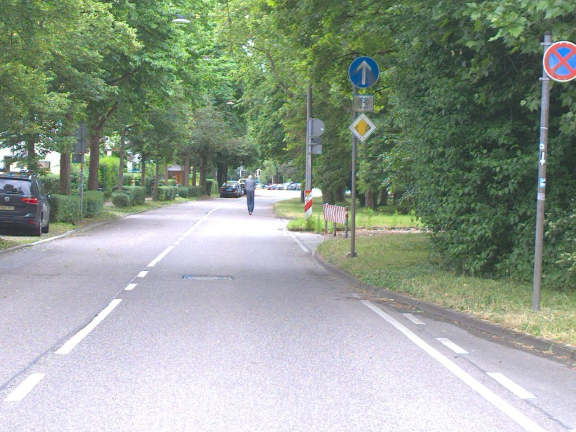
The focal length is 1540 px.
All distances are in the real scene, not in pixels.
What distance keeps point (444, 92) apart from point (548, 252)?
3.33 metres

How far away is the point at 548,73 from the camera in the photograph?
19981mm

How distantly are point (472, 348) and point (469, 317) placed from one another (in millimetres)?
2685

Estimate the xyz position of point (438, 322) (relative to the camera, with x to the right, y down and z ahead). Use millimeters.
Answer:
(1748, 1233, 18033)

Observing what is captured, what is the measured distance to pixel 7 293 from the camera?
21402 mm

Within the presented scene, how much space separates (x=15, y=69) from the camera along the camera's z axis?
3310 cm

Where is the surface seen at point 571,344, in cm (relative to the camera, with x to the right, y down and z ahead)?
(268, 121, 1474)

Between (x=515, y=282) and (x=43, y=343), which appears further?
(x=515, y=282)

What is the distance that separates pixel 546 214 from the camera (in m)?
20.0

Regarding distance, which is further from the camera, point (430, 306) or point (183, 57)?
point (183, 57)

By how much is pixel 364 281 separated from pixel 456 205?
10.1 feet

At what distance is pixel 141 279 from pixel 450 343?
1008 cm

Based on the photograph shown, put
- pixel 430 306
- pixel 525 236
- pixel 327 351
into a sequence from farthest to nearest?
1. pixel 525 236
2. pixel 430 306
3. pixel 327 351

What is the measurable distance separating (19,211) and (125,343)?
26.2 meters

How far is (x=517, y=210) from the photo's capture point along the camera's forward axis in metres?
20.7

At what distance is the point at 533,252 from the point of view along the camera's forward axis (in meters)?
20.3

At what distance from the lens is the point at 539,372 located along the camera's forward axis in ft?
43.6

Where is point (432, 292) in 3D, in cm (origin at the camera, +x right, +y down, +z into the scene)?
(189, 99, 2036)

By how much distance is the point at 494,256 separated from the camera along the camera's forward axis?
832 inches

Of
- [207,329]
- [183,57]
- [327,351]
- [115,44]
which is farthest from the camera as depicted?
[183,57]

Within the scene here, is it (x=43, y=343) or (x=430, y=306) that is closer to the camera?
(x=43, y=343)

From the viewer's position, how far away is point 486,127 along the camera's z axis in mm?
21429

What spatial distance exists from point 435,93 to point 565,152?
3.97 meters
